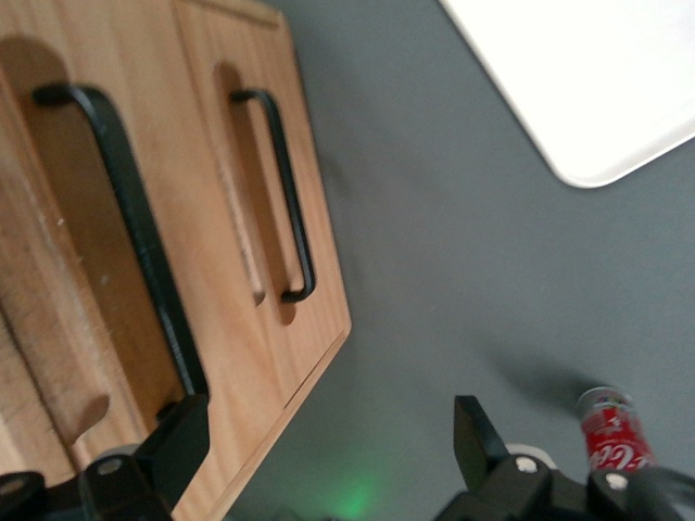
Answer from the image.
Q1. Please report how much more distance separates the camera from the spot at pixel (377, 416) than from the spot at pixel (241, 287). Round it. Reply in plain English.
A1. The gap is 24 centimeters.

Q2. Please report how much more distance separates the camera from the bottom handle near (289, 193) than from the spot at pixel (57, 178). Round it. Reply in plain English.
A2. The gap is 14 centimeters.

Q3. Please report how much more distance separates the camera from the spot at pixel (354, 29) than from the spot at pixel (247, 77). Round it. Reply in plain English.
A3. The gap is 6 centimeters.

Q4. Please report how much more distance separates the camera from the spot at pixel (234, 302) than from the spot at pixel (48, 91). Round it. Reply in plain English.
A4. The gap is 12 centimeters.

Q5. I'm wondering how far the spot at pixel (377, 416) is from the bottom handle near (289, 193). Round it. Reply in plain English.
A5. approx 35 centimeters

